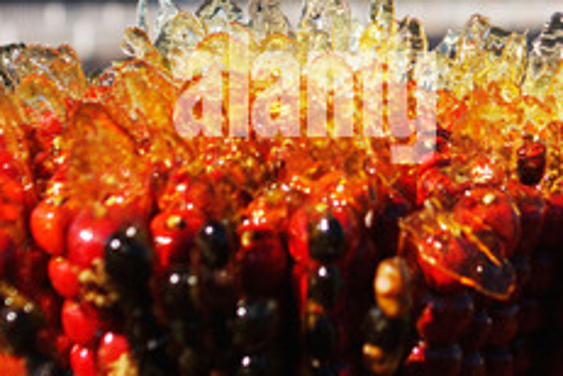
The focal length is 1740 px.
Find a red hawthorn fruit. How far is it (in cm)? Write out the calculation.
Location: (491, 216)
Opposite edges: (464, 191), (520, 240)
Size in pixels = sqrt((520 - 464)^2 + (240 - 191)^2) = 74 px
Real size ≈ 3.1 cm
Distance from the camera = focal length * real size / size in pixels = 1740 * 3.1 / 74 = 72.9 cm
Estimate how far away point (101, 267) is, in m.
0.691
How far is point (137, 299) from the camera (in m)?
0.695
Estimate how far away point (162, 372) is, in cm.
70.8
